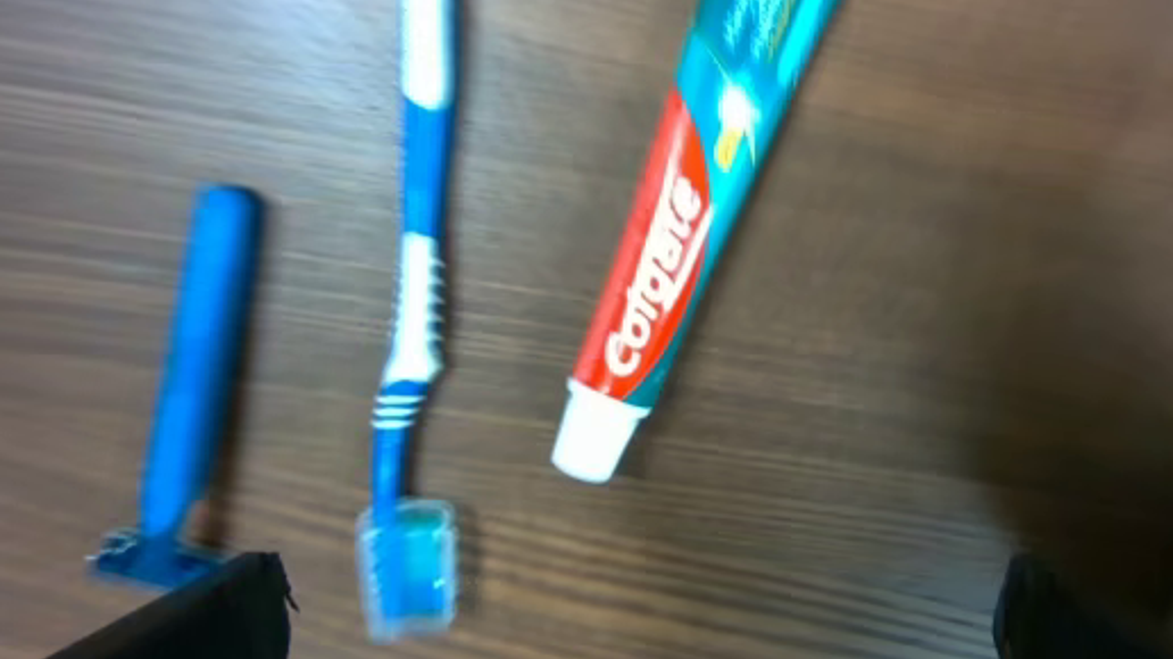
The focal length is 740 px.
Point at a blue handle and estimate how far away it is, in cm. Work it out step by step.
Position in the image: (208, 328)
Endpoints: (168, 535), (235, 187)
Size in pixels = sqrt((235 - 168)^2 + (535 - 187)^2) = 354 px
Real size: about 9.3 cm
Distance from the camera = focal length * real size / size in pixels = 740 * 9.3 / 354 = 19.4 cm
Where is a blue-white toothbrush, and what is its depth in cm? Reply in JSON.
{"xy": [405, 528], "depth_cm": 19.5}
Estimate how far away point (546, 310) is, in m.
0.193
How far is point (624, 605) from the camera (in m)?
0.210
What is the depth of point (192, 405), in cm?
18.6
